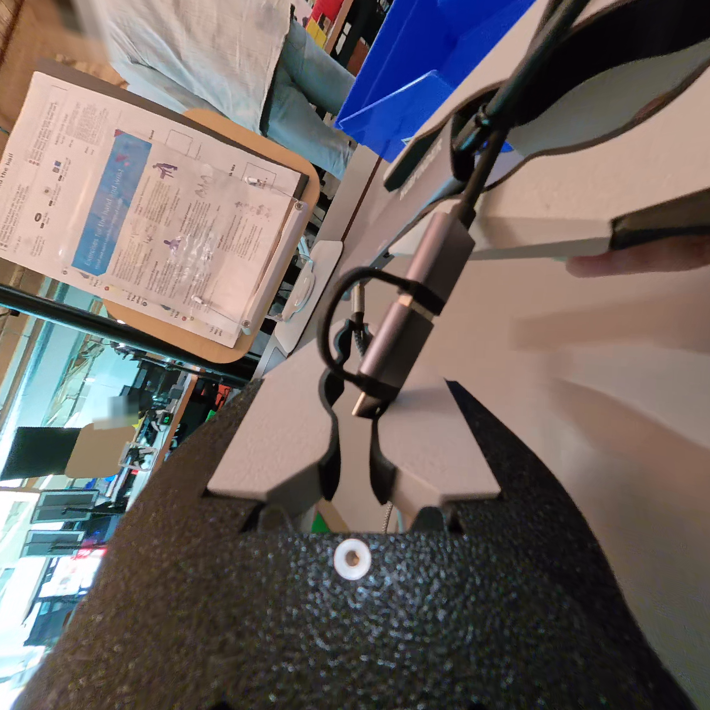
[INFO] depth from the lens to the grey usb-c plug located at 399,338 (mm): 79
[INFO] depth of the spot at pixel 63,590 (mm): 3775
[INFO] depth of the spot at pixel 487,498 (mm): 64
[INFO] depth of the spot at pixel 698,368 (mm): 133
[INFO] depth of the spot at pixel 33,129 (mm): 451
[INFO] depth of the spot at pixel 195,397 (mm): 1784
